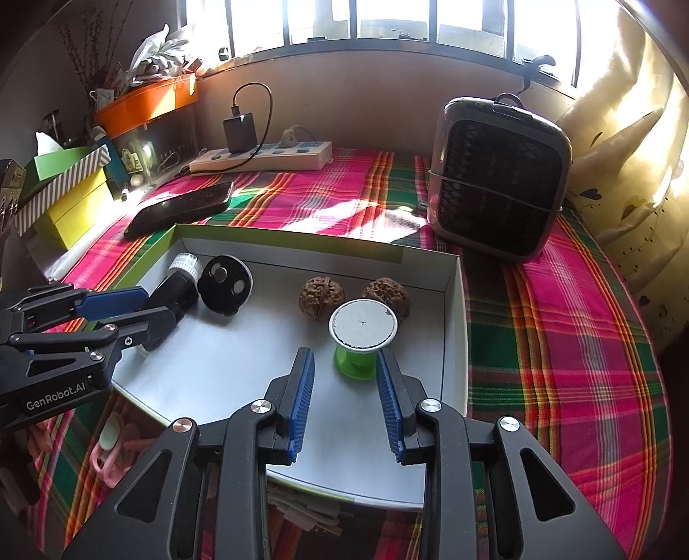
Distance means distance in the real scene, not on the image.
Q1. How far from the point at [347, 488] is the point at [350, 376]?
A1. approx. 6.3 centimeters

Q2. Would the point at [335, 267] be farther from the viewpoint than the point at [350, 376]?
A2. yes

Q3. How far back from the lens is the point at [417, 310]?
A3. approx. 17.4 centimeters

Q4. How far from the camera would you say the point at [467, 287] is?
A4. approx. 19.0 centimeters

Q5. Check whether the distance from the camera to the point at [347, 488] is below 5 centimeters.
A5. no

